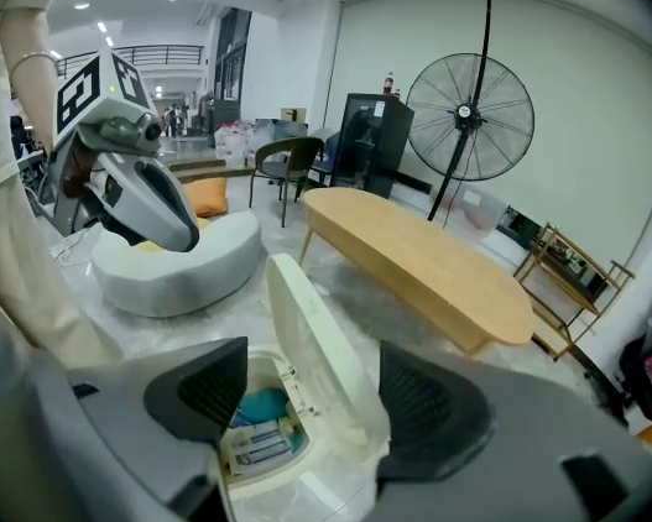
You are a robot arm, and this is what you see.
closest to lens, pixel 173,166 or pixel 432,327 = pixel 432,327
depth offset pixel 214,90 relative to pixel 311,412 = 3.61 meters
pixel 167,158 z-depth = 1.89 meters
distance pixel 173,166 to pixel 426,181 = 3.01 meters
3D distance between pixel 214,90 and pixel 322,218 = 6.82 meters
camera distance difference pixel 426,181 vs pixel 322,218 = 0.96 meters
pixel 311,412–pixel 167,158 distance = 3.21 meters
